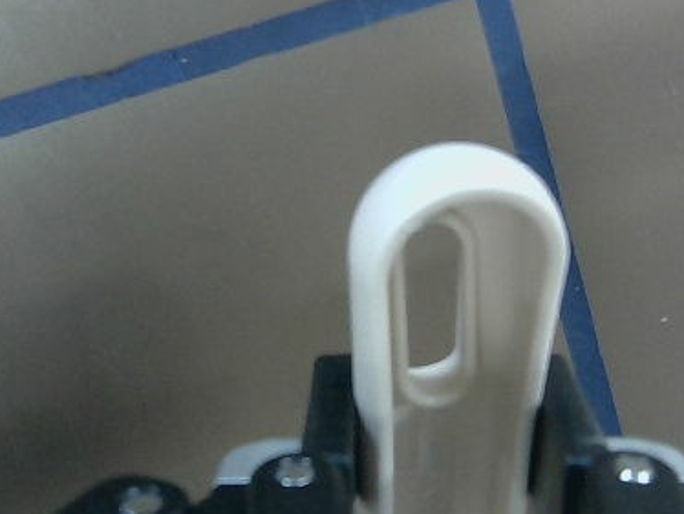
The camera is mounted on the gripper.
camera range to the surface at [615, 280]: 25.4 cm
dist the surface at [293, 145] to the surface at [635, 202]: 10.3 cm
the surface at [105, 366] z distance from camera: 25.1 cm
lens-to-surface at [337, 138] distance: 24.1 cm
camera-to-surface at [635, 202] distance: 24.9 cm
